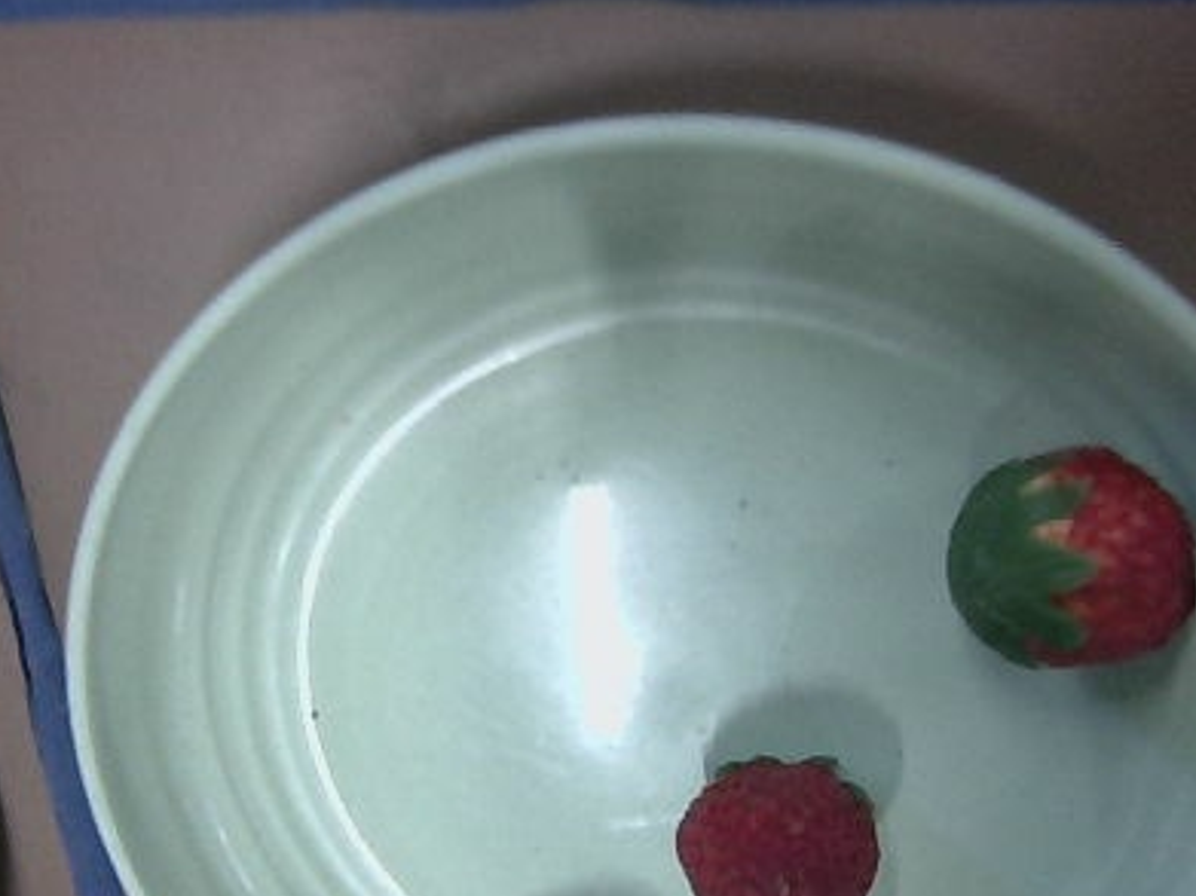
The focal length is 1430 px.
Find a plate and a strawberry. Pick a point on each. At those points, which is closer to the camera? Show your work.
Plate: pixel (536, 496), depth ≈ 21.8 cm
Strawberry: pixel (1069, 542), depth ≈ 18.8 cm
Compare the depths: 18.8 < 21.8
Closer: strawberry
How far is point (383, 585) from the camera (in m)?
0.229
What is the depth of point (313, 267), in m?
0.194
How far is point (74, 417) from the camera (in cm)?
23.0
